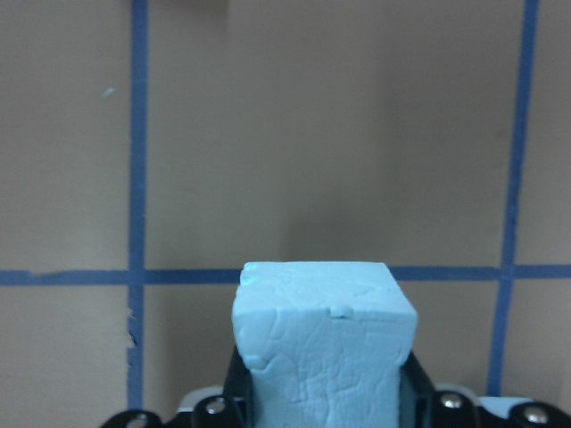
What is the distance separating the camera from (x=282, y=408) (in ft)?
0.454

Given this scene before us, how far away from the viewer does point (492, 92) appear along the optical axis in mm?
270

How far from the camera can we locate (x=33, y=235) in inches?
10.08

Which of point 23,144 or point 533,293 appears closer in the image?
point 23,144

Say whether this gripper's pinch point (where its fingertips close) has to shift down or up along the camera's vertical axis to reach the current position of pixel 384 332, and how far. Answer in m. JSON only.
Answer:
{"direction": "up", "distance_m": 0.019}

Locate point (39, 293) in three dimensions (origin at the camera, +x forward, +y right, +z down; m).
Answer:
(0.259, -0.157, 0.051)

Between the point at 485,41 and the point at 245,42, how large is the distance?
155mm

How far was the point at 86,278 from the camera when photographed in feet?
0.854

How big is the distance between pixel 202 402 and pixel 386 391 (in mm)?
52

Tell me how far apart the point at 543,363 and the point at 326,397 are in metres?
0.229

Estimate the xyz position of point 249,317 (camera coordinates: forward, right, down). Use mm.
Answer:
(138, -13, 35)

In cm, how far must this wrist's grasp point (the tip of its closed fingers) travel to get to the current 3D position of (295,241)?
11.6

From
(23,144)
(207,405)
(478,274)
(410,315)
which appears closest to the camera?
(207,405)

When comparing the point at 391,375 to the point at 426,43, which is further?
the point at 426,43

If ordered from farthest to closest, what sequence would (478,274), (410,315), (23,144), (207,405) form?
(478,274) → (23,144) → (410,315) → (207,405)

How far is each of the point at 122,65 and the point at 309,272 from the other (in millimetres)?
179

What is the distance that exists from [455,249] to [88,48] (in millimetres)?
266

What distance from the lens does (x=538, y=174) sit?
0.910 ft

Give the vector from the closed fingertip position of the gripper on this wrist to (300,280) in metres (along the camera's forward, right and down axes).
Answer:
(0.000, -0.008, -0.032)

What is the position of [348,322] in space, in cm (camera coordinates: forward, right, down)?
(13.7, 2.0, 3.6)

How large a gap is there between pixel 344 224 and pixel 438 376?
12.6 cm

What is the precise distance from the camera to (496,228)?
0.914 ft

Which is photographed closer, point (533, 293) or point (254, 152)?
point (254, 152)

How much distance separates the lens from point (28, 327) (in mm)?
260

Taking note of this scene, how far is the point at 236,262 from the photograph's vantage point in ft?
0.877

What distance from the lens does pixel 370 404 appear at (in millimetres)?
138

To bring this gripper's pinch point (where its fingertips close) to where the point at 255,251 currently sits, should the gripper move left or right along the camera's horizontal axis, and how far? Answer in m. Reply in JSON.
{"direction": "left", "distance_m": 0.034}
